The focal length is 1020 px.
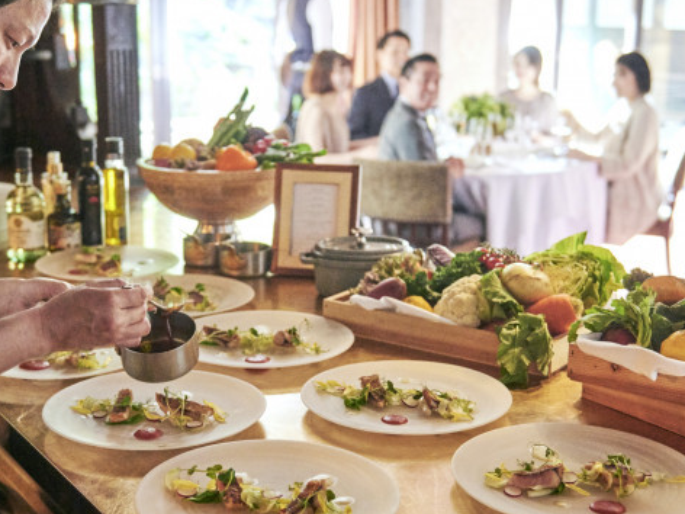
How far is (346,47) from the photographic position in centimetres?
846

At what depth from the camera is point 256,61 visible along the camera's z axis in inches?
326

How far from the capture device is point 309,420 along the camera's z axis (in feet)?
5.36

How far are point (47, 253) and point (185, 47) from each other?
5.51 m

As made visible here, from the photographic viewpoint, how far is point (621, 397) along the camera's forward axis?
64.8 inches

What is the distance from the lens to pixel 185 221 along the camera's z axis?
3.18m

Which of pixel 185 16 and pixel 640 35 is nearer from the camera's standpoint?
pixel 185 16

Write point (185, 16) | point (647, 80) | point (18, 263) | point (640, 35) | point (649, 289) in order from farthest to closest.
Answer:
point (640, 35)
point (185, 16)
point (647, 80)
point (18, 263)
point (649, 289)

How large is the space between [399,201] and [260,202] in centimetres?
221

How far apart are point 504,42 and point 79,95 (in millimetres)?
5939

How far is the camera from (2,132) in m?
3.70

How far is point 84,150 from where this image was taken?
258 centimetres

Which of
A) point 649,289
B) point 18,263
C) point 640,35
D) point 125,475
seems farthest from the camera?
point 640,35

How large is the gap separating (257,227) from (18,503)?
1570 millimetres

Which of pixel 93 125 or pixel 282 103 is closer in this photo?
pixel 93 125

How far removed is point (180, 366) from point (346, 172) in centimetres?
100

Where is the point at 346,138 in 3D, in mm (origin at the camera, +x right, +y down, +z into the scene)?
(20, -682, 5877)

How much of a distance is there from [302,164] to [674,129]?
9.37 metres

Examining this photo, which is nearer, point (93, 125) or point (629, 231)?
point (93, 125)

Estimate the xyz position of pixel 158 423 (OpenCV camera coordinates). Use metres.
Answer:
(-0.29, 0.26, 1.60)

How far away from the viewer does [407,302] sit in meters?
2.02

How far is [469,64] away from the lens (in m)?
8.84

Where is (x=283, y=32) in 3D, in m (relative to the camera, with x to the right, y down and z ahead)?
(-0.45, -1.71, 7.76)
